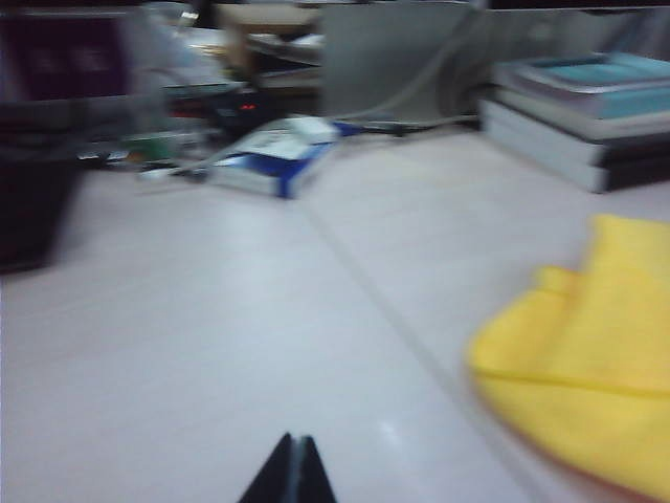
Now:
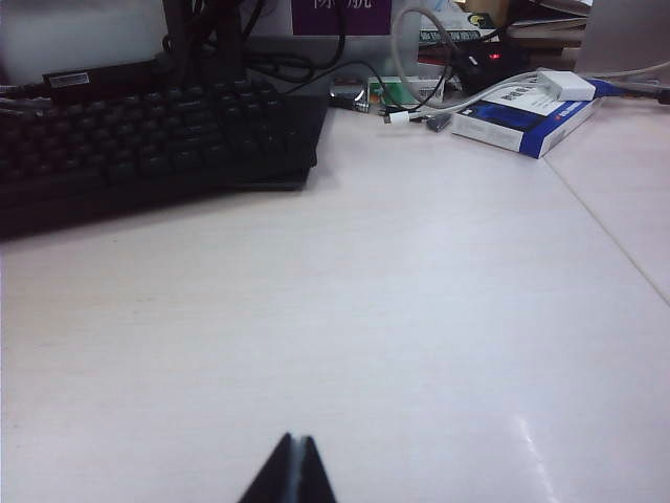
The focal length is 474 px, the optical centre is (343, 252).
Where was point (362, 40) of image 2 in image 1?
[108, 100]
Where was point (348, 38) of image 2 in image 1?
[89, 100]
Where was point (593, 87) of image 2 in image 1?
[337, 129]
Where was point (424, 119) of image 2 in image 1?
[183, 174]
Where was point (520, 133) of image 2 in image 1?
[275, 179]
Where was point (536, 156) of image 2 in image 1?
[292, 198]
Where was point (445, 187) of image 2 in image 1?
[207, 239]
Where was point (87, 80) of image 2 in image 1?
out of view
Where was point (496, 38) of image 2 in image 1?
[248, 89]
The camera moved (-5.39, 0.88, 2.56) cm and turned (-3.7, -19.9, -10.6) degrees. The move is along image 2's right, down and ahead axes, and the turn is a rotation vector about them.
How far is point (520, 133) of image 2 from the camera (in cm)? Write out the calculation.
In image 1: (275, 179)
Lens distortion: small
Without the rotation = (275, 179) rotated by (3.7, 19.9, 10.6) degrees = (459, 150)
Disparity in x = 459 - 520 = -61 px
Pixels from centre = 459 - 343 = 116 px
Depth = (focal length * move right - pixels from centre * move ahead) / disparity = (474 * (-5.39) - 116 * 2.56) / (-61) = (-2554.86 - 296.96) / (-61) = -2851.82 / (-61) = 46.8 cm
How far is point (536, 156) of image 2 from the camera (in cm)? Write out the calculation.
In image 1: (292, 198)
Lens distortion: small
Without the rotation = (292, 198) rotated by (3.7, 19.9, 10.6) degrees = (473, 172)
Disparity in x = 473 - 536 = -63 px
Pixels from centre = 473 - 343 = 130 px
Depth = (focal length * move right - pixels from centre * move ahead) / disparity = (474 * (-5.39) - 130 * 2.56) / (-63) = (-2554.86 - 332.8) / (-63) = -2887.66 / (-63) = 45.8 cm
